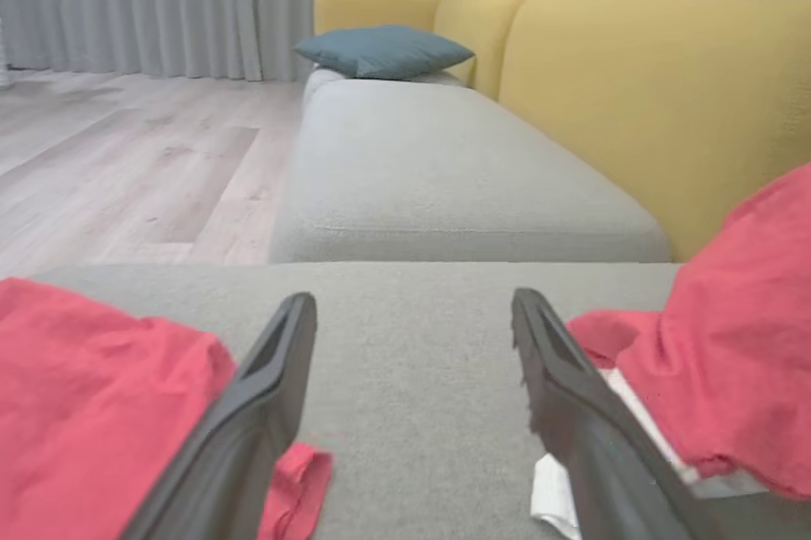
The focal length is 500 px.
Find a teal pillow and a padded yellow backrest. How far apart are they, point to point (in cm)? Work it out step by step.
Teal pillow: at (390, 51), depth ~ 163.3 cm
Padded yellow backrest: at (702, 82), depth ~ 71.3 cm
Offset across the image ~ 65.7 cm
Depth offset = 163.3 - 71.3 = 92.0 cm
Total distance = sqrt(offset across the image**2 + depth offset**2) = sqrt(65.7**2 + 92.0**2) = 113.1 cm
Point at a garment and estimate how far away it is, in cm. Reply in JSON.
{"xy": [23, 411], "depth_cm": 22.9}
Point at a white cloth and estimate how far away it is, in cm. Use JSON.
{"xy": [553, 494], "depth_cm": 23.9}
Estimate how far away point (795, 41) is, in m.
0.580
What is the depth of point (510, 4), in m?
1.571
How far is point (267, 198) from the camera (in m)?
1.587
